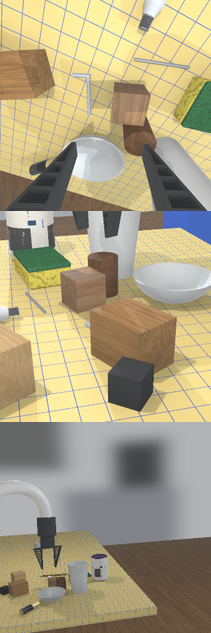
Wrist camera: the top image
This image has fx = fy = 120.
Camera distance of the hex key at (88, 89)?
The camera sees the hex key at (88, 89) at a depth of 166 mm.
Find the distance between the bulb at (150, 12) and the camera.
The distance from the camera to the bulb at (150, 12) comes out to 114 mm.
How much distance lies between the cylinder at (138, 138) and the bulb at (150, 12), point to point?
The Euclidean distance from the cylinder at (138, 138) to the bulb at (150, 12) measures 129 mm.
